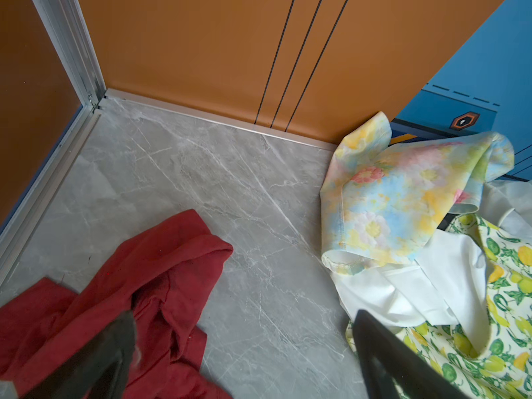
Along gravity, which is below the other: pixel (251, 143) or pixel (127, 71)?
Pixel (251, 143)
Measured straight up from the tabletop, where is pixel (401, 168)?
4.2 inches
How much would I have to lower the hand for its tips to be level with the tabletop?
9.0 inches
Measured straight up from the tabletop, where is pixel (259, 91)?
2.3 inches
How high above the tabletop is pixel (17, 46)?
4.1 inches
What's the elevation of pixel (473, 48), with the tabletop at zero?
8.5 inches
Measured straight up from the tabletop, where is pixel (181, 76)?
1.8 inches
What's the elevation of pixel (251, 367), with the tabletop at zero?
0.0 inches
